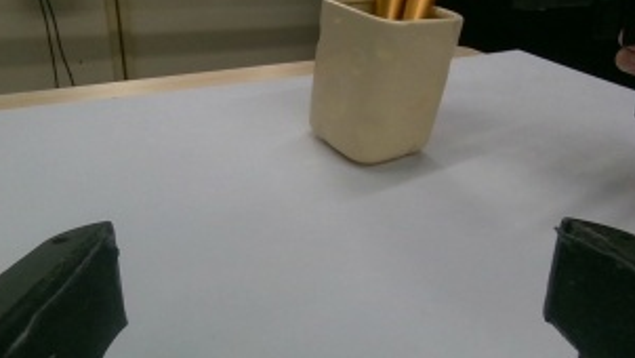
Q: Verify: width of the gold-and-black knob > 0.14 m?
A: I can't tell, because I don't see any gold-and-black knob.
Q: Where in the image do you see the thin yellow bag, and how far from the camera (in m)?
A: I can't see the thin yellow bag here.
